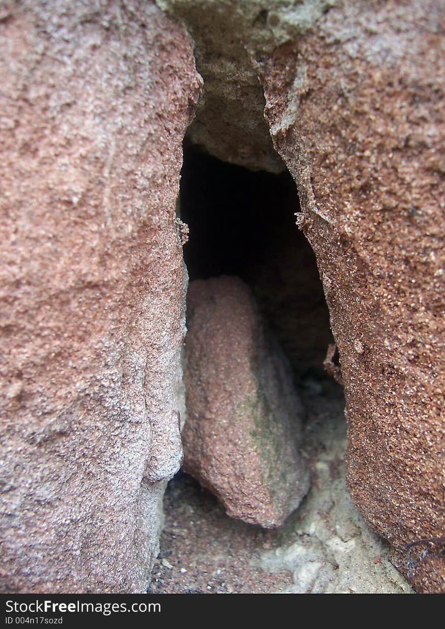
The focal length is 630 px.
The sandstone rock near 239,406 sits 243 millimetres from the camera.
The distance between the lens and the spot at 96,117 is 171 millimetres.
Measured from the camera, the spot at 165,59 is 181 millimetres away.
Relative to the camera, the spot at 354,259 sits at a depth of 188 millimetres.
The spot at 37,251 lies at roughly 171 millimetres from the camera.
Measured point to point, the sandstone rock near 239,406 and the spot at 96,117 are 122 millimetres apart.
